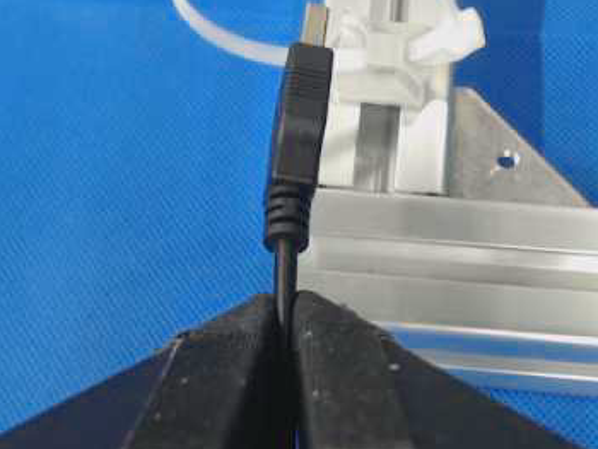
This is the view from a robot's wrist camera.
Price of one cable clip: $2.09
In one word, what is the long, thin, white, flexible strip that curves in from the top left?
Tie

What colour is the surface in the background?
The surface in the background is blue.

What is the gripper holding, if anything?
The gripper is holding a black cable with a plug on its end.

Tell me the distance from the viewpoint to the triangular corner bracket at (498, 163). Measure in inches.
9.2

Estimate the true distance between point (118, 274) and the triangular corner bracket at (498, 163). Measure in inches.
3.4

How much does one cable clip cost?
One cable clip costs $2.09.

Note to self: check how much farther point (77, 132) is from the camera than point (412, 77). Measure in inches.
1.5

